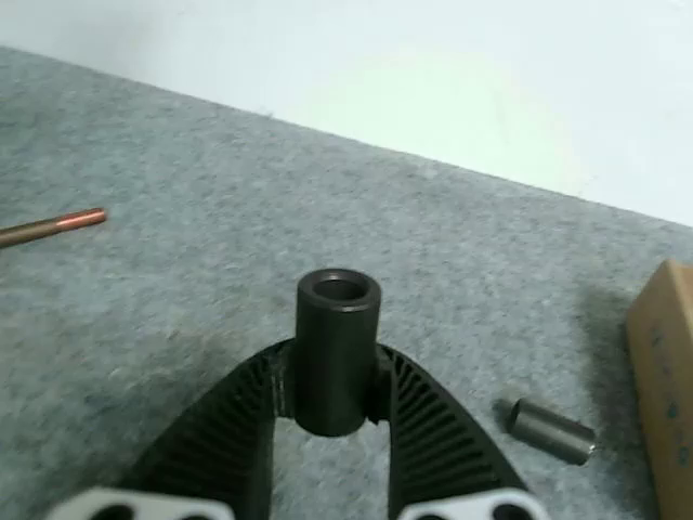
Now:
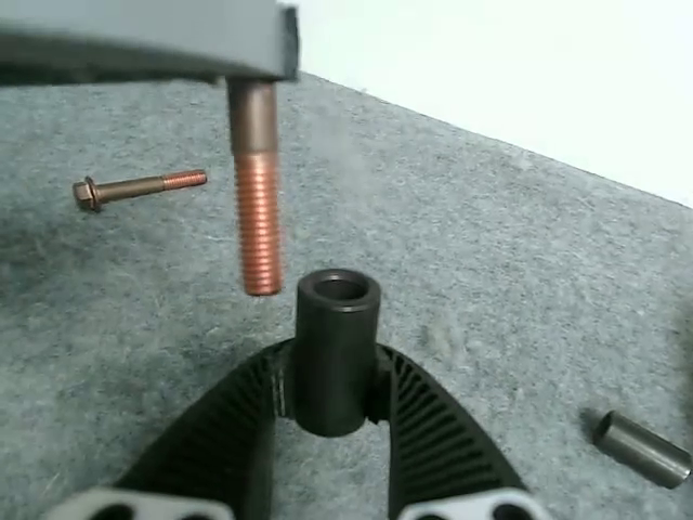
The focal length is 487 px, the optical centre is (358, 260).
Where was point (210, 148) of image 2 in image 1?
[109, 185]
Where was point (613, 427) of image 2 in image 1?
[521, 414]
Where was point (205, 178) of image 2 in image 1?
[104, 215]
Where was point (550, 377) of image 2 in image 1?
[464, 374]
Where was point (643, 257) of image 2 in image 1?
[545, 250]
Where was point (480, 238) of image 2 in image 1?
[391, 249]
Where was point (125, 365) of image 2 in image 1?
[18, 421]
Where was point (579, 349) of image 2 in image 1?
[490, 344]
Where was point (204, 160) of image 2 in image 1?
[102, 198]
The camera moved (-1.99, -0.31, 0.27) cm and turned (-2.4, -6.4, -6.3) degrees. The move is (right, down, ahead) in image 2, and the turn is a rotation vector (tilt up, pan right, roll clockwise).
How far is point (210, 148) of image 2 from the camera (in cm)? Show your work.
Same point in image 1: (109, 185)
Lens distortion: small
Without the rotation = (109, 185) rotated by (2.4, 6.4, 6.3) degrees = (183, 145)
Shift in x = 183 - 210 = -27 px
Pixels from centre = 183 - 358 = -175 px
Depth = (focal length * move right - pixels from centre * move ahead) / shift = (487 * (-1.99) - (-175) * 0.27) / (-27) = (-969.13 - (-47.25)) / (-27) = -921.88 / (-27) = 34.1 cm
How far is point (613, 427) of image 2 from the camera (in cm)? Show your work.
Same point in image 1: (521, 414)
Lens distortion: small
Without the rotation = (521, 414) rotated by (2.4, 6.4, 6.3) degrees = (564, 418)
Shift in x = 564 - 613 = -49 px
Pixels from centre = 564 - 358 = 206 px
Depth = (focal length * move right - pixels from centre * move ahead) / shift = (487 * (-1.99) - 206 * 0.27) / (-49) = (-969.13 - 55.62) / (-49) = -1024.75 / (-49) = 20.9 cm
